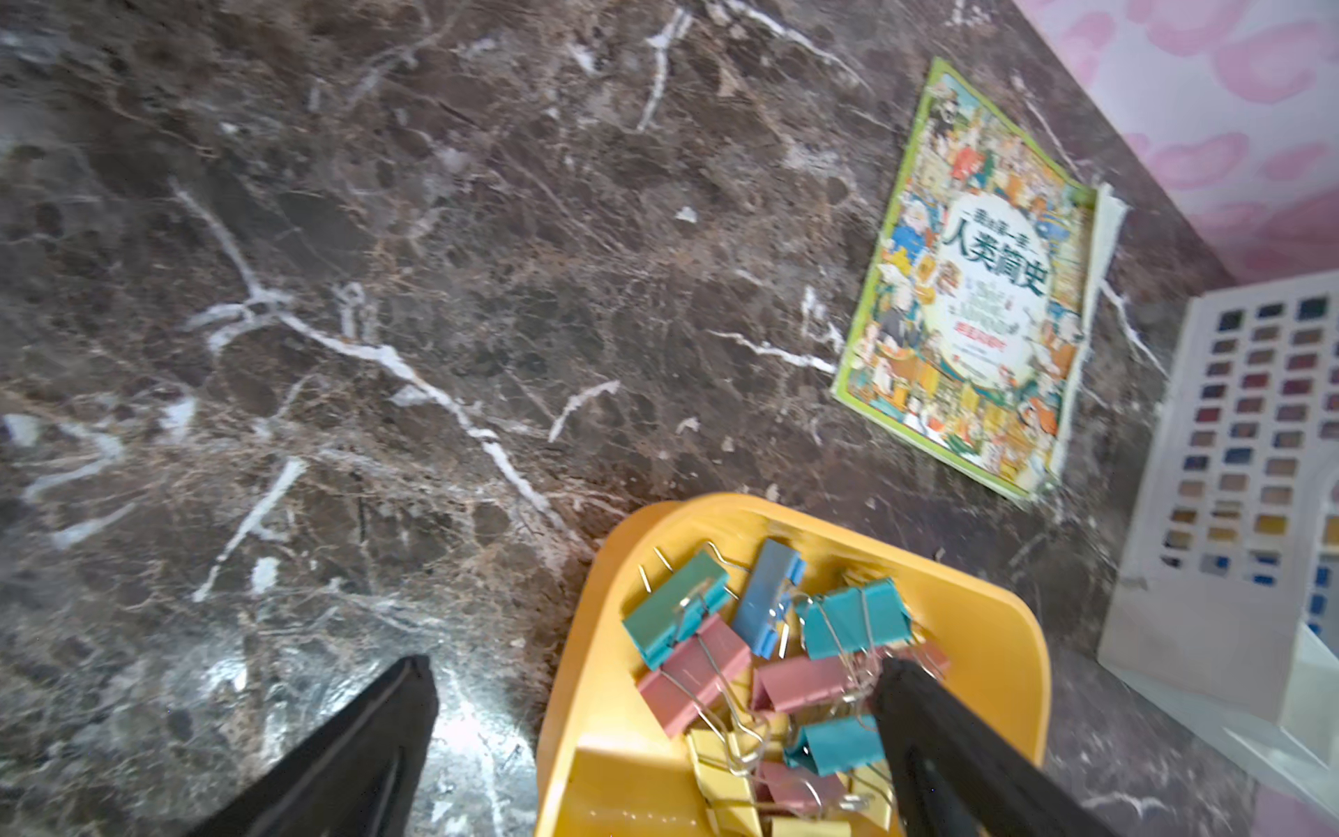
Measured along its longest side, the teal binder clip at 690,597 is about 51mm.
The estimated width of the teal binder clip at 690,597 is 26mm.
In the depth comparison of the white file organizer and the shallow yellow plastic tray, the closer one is the shallow yellow plastic tray.
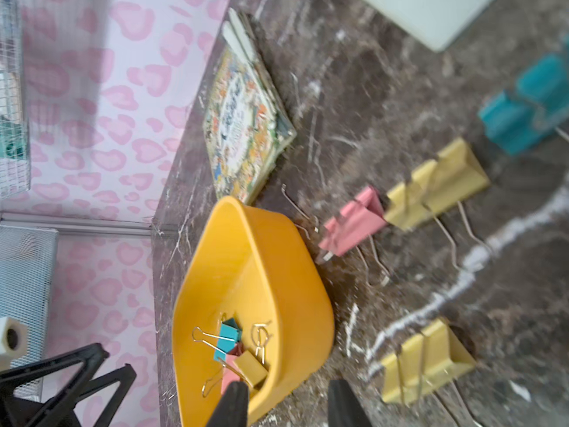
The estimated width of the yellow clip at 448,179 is 28mm.
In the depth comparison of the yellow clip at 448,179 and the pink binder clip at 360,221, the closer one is the yellow clip.
